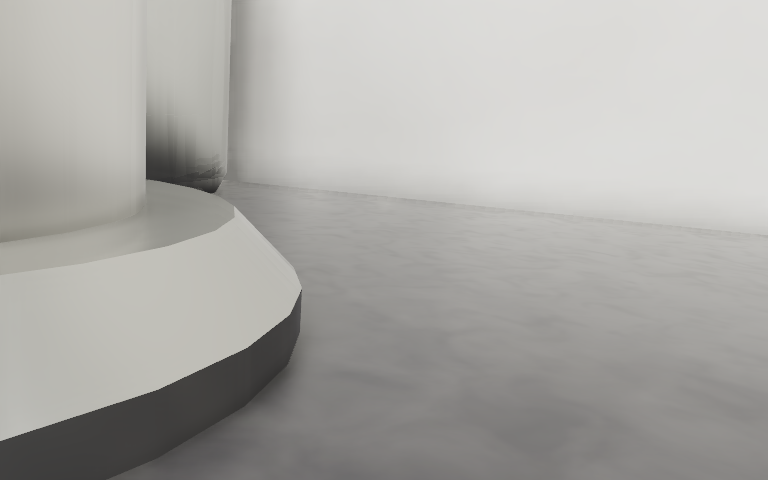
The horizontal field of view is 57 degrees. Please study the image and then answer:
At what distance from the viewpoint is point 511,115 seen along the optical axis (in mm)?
808

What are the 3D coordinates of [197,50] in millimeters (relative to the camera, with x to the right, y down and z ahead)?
(-183, -186, 689)

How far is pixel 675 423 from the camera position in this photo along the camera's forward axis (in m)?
0.240

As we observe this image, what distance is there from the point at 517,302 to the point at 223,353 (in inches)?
8.37

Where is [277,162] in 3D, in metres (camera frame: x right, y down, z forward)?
(-0.137, -0.100, 0.906)

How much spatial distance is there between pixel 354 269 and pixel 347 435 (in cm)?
23.5

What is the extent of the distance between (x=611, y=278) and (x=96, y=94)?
0.346 m

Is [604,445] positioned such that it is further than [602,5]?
No

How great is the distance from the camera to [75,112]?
0.787 ft

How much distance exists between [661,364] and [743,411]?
48 millimetres

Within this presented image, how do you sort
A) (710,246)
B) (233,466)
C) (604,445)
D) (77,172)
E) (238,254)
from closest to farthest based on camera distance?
(233,466)
(604,445)
(77,172)
(238,254)
(710,246)

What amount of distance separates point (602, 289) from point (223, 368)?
0.288 meters

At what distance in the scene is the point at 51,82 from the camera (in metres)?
0.228

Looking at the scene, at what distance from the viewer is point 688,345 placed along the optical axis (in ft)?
1.087

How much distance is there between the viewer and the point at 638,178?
776mm

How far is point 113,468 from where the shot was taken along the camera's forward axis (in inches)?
7.17

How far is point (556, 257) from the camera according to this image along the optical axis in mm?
534

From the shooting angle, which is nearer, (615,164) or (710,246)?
(710,246)

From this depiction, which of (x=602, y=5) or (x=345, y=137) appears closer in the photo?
(x=602, y=5)

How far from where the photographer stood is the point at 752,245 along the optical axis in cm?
66.4

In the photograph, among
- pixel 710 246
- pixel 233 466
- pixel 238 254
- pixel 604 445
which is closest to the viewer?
pixel 233 466

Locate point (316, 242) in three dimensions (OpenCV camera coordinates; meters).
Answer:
(-0.051, 0.002, 0.530)
